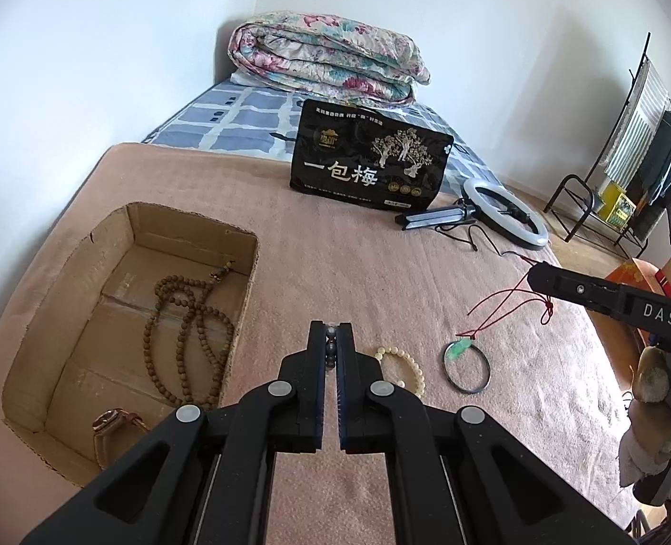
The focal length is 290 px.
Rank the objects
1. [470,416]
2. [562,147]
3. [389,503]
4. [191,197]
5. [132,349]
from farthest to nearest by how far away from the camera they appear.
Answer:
[562,147], [191,197], [132,349], [389,503], [470,416]

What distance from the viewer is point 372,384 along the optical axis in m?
0.082

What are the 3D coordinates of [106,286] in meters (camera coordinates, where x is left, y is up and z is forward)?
(0.240, -0.018, 0.239)

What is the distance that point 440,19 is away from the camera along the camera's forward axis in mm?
1013

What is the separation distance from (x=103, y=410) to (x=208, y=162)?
40.6 centimetres

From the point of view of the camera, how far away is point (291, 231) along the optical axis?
0.387m

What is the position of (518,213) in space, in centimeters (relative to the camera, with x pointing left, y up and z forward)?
(-46.5, 14.4, 63.2)

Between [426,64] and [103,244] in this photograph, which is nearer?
[103,244]

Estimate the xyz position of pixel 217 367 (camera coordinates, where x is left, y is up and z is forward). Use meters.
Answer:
(0.103, -0.084, 0.234)

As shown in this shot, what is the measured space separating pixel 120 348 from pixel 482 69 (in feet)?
6.158

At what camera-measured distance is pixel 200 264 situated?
0.301m

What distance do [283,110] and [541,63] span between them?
167.6 centimetres

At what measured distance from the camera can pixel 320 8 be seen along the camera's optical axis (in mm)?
982

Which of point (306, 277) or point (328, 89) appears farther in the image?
point (328, 89)

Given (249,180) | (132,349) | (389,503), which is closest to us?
(389,503)

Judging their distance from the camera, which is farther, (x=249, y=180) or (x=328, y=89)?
(x=328, y=89)

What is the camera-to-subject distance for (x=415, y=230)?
1.521ft

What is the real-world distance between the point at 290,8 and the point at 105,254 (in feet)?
4.728

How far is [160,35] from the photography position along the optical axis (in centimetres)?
39.2

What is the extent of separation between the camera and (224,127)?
590mm

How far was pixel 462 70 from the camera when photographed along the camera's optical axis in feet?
4.025

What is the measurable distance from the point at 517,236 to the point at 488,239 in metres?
0.084
